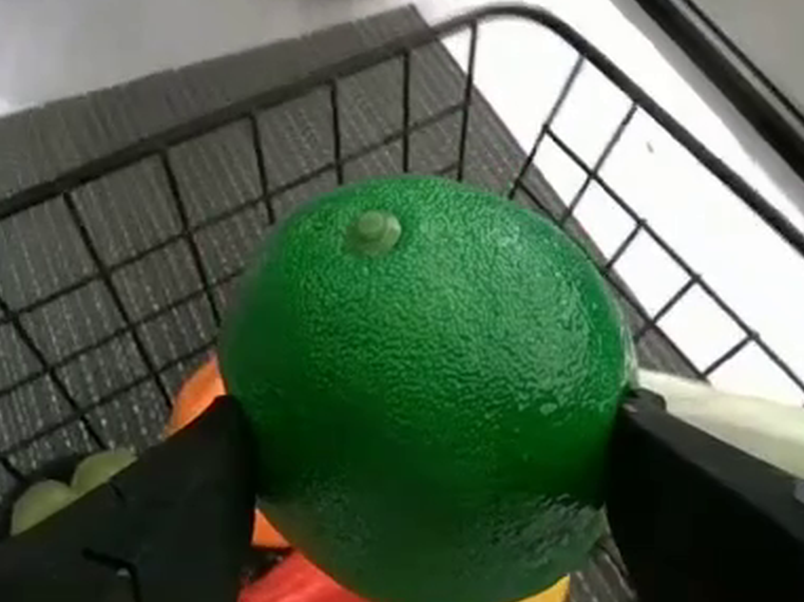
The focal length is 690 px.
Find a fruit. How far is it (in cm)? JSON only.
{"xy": [429, 358], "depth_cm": 8.6}
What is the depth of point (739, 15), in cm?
178.5
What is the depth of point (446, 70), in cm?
38.7
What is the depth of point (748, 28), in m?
1.763
